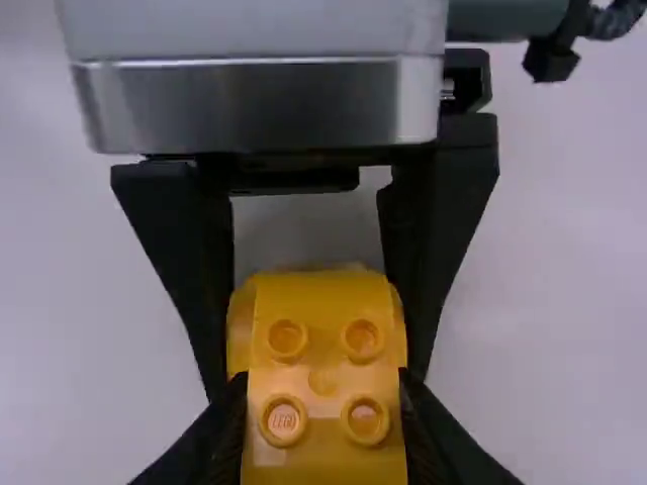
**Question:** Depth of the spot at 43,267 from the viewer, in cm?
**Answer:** Roughly 16.5 cm from the viewpoint.

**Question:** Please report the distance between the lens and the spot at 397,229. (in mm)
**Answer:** It's 133 mm away.

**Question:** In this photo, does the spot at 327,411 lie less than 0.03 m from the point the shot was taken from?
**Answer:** no

